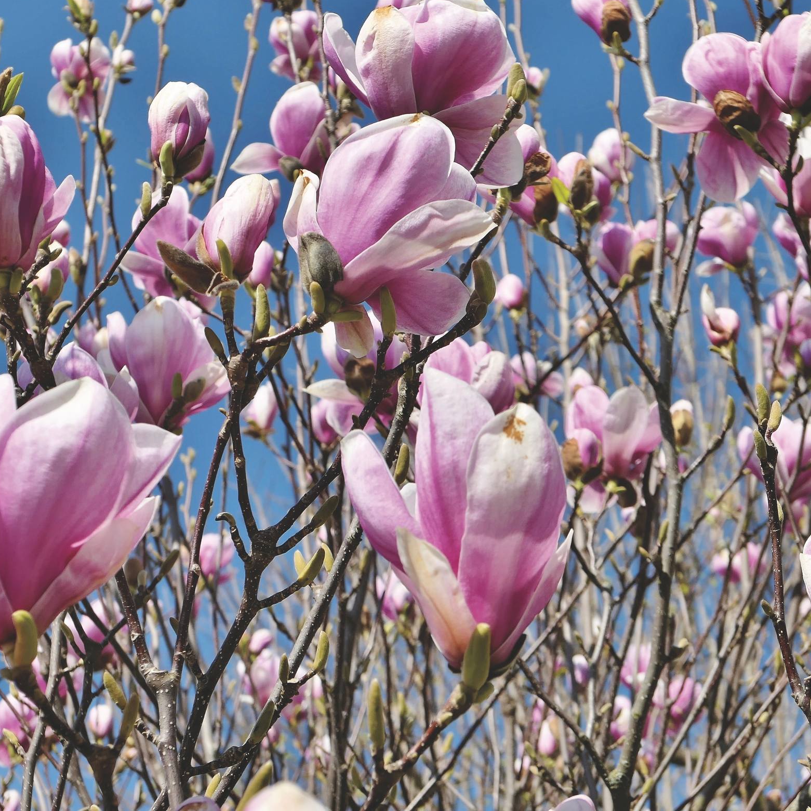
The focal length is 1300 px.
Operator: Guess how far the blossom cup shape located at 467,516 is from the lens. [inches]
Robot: 16 inches
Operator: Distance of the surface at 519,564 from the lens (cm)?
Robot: 41 centimetres
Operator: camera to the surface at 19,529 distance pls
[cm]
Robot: 38 centimetres
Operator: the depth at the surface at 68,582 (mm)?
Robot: 395 millimetres
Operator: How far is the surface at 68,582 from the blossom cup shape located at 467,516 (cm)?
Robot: 13 centimetres
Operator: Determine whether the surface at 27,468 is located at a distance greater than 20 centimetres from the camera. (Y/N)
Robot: Y
